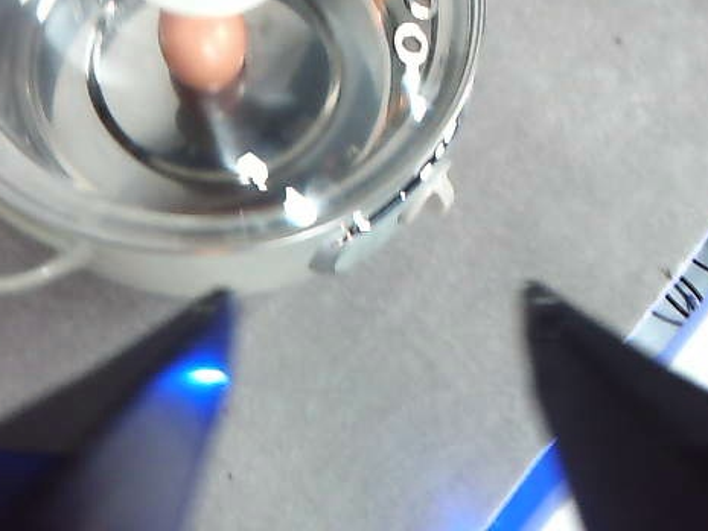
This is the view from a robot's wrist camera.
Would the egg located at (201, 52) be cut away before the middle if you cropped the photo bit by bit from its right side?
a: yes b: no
b: no
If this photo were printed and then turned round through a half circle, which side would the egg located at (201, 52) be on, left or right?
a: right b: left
a: right
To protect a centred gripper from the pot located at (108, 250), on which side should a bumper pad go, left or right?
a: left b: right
a: left
